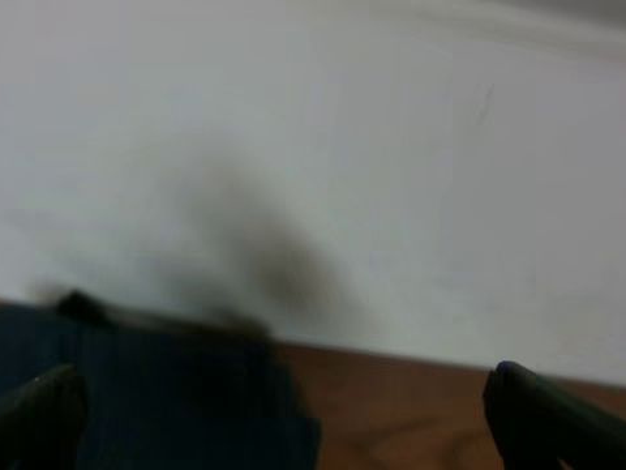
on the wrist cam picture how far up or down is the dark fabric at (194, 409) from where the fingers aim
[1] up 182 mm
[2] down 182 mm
2
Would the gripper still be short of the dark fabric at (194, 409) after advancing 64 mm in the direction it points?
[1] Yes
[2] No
1
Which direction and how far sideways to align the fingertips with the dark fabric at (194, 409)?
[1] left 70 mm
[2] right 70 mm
1
